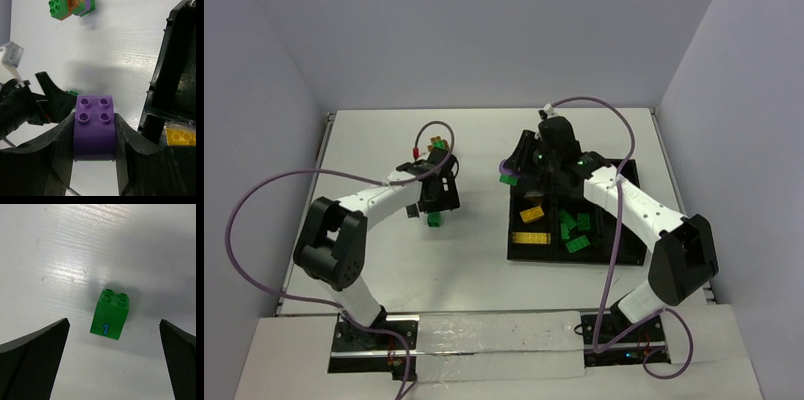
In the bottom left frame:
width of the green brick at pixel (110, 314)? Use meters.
0.031 metres
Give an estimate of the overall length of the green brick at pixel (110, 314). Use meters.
0.046 metres
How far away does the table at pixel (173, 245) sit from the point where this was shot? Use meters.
0.156 metres
